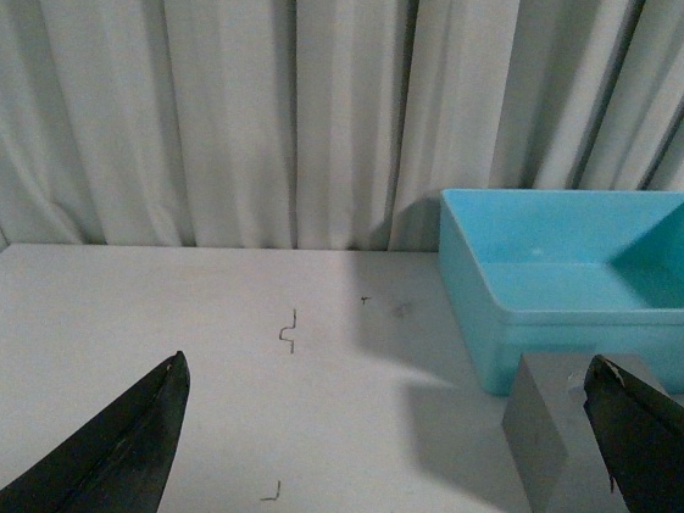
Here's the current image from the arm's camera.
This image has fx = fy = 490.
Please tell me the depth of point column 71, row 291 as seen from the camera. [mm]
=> Approximately 559 mm
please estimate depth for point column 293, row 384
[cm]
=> Approximately 45.0 cm
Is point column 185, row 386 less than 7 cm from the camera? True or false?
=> False
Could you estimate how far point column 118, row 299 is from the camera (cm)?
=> Approximately 54.9 cm
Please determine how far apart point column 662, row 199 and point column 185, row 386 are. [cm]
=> Approximately 65.7 cm
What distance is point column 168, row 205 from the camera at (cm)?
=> Approximately 61.8 cm
